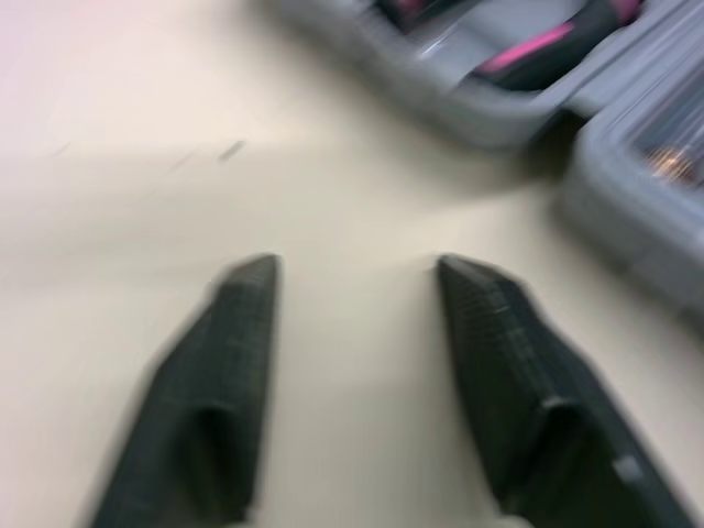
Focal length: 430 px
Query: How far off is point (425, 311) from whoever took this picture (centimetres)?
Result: 9.9
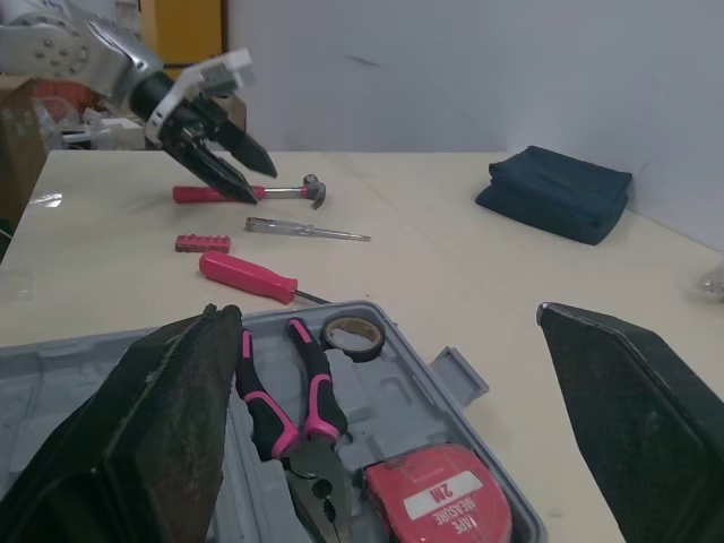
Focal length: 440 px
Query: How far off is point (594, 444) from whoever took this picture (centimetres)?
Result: 7.8
